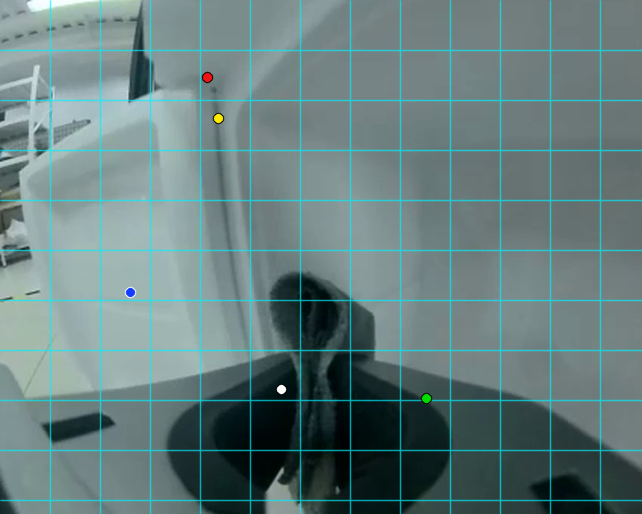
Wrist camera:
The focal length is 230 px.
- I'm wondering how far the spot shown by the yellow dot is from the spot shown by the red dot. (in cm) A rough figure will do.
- roughly 3 centimetres
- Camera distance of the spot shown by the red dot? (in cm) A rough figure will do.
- roughly 10 centimetres
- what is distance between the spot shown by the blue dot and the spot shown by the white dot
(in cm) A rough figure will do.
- roughly 21 centimetres
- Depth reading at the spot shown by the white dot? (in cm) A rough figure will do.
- roughly 7 centimetres
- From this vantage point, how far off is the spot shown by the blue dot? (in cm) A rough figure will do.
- roughly 18 centimetres
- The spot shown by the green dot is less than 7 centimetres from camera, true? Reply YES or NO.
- YES
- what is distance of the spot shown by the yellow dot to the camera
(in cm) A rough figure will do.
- roughly 11 centimetres
